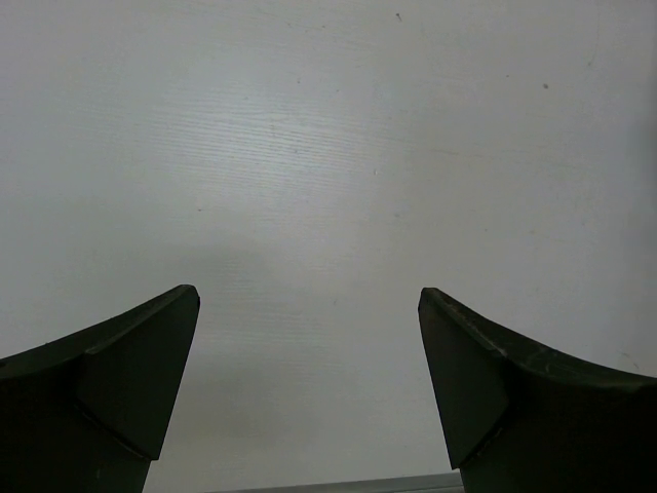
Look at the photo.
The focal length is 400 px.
The point at <385, 351> has a depth from the camera of 45.5 cm.
The point at <172, 72> appears at a camera distance of 39.4 cm.
Between the point at <385, 351> and the point at <77, 463>, the distance is 40.1 cm.
Relative to the camera, the point at <65, 345> sits at a depth of 8.9 cm.
The point at <346, 142> sits 43.8 cm from the camera.
